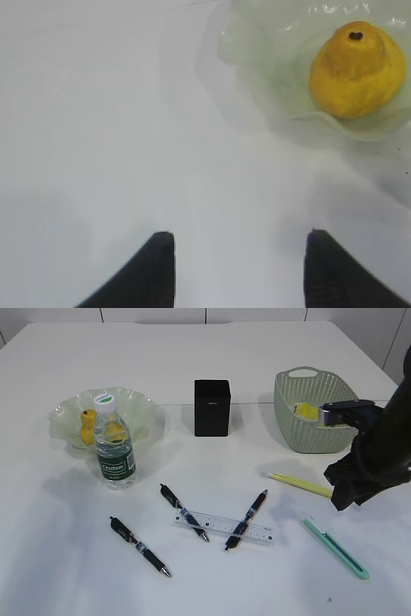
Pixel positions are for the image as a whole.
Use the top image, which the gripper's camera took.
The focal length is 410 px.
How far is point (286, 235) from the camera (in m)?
0.306
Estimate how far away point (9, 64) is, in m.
0.427
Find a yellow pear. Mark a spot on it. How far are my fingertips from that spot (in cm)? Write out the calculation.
Where the fingertips would meet: pixel (239, 260), depth: about 12.0 cm
Yellow pear: pixel (356, 68), depth: about 29.5 cm
Ahead = object depth - fingertip depth = 29.5 - 12.0 = 17.5 cm
Right of the fingertips: about 8.7 cm
Down from the fingertips: about -9.1 cm
Total distance = sqrt(ahead^2 + right^2 + down^2) = sqrt(17.5^2 + 8.7^2 + (-9.1)^2) = 21.6 cm
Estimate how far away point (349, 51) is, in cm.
28.5
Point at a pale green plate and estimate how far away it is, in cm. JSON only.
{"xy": [272, 32], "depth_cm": 38.9}
